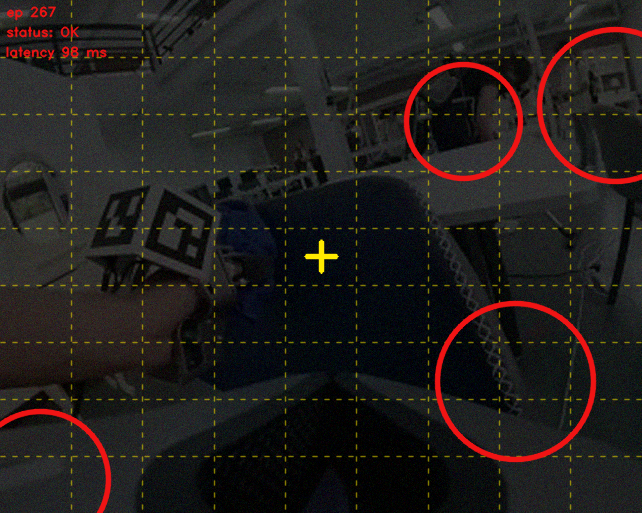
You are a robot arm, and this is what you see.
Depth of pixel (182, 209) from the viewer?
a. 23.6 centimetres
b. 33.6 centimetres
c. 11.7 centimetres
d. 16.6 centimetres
a. 23.6 centimetres
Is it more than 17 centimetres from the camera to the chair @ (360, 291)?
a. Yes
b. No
a. Yes
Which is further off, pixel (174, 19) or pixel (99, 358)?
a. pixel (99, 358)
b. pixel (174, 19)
b. pixel (174, 19)
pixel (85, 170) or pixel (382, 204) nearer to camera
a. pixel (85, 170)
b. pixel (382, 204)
b. pixel (382, 204)
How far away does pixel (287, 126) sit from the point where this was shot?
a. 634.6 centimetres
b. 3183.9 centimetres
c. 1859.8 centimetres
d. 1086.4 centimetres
a. 634.6 centimetres
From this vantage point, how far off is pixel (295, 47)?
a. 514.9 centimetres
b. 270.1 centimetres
b. 270.1 centimetres
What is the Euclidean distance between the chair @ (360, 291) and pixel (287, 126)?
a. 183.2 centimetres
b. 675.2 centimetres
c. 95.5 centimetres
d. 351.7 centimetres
b. 675.2 centimetres
